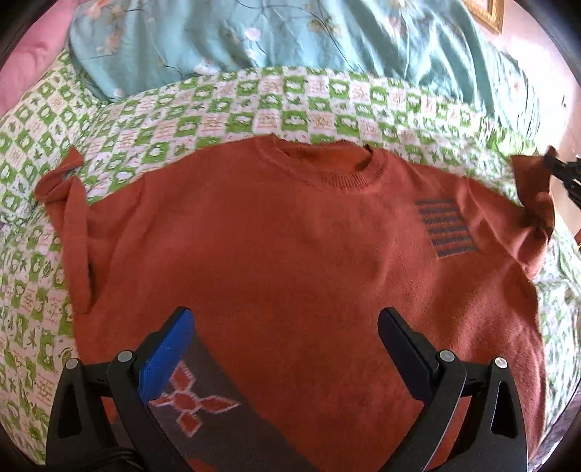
[request] Can you see whether the point at (382, 352) or the point at (239, 77) is farther from the camera? Tell me briefly.
[reply] I'd go with the point at (239, 77).
[request] What's the depth to the point at (306, 287) in centimetres? Tell me briefly.
[reply] Around 17.1 cm.
[request] What's the camera's distance to the point at (307, 204) in centimetres? Tell me briefly.
[reply] Close to 21.9 cm.
[request] Next, the distance between the point at (336, 401) and the point at (307, 204). Give it in centimetres. Tell me briefly.
[reply] ~17.7 cm
